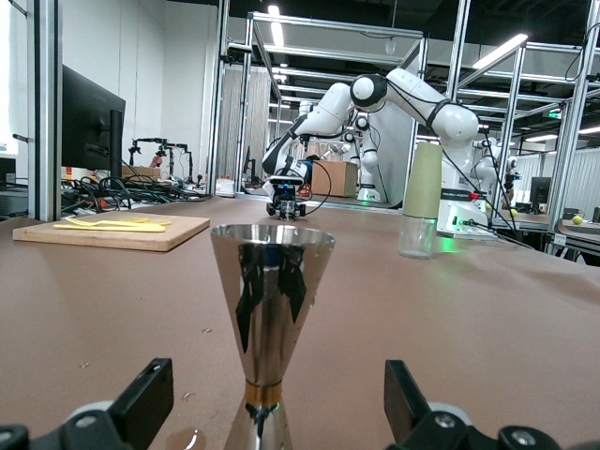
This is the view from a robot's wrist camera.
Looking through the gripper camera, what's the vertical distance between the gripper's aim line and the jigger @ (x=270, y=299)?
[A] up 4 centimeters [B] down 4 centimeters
A
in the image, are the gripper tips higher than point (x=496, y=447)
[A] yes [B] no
A
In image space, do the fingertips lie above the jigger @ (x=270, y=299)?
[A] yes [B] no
B
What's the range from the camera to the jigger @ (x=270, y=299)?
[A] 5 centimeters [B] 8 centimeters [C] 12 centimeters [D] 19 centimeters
C
